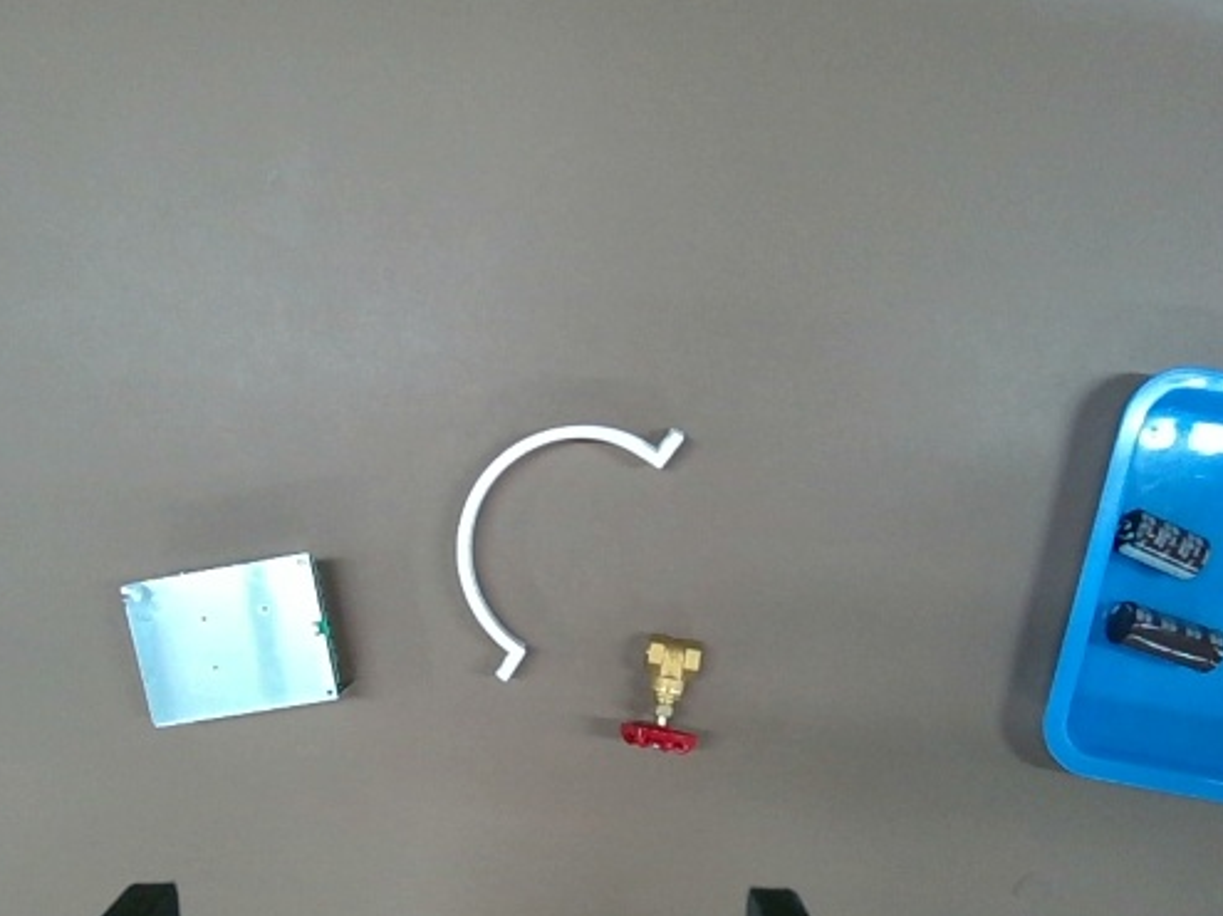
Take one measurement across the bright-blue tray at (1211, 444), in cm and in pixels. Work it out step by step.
Actual size ~ 26.6 cm
Opposite edges: (1175, 370), (1175, 790)
Size in the image = 790 - 370 = 420 px
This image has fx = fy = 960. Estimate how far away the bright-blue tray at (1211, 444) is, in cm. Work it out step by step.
Depth = focal length * actual size / size in the image = 960 * 26.6 / 420 = 60.8 cm
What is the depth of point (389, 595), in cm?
65.5
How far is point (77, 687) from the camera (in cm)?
67.7
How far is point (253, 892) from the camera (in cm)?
69.0
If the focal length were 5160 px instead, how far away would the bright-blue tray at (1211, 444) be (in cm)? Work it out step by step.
Depth = focal length * actual size / size in the image = 5160 * 26.6 / 420 = 326.8 cm
